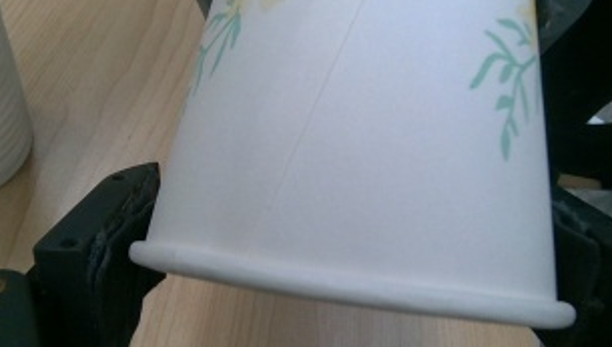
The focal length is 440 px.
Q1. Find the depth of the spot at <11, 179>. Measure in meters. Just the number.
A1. 0.182

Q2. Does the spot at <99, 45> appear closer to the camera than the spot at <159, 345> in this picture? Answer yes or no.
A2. no

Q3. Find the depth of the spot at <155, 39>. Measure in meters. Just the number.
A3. 0.258

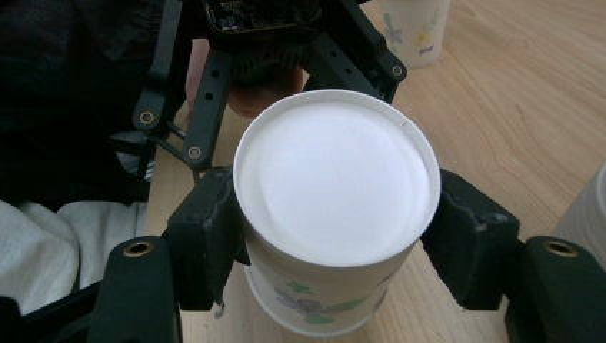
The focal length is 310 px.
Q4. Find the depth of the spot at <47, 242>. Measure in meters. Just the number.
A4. 0.272

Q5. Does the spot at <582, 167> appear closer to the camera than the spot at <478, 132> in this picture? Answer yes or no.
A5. yes

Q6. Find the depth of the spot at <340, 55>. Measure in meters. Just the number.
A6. 0.145

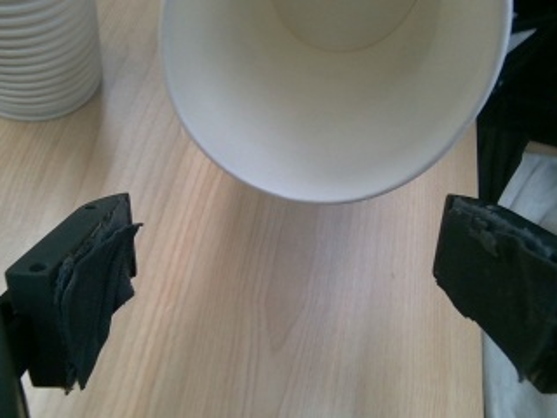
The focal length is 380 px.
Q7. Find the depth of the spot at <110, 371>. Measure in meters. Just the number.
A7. 0.162

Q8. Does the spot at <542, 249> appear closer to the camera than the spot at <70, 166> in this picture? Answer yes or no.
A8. yes

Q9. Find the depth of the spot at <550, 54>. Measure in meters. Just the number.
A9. 0.372

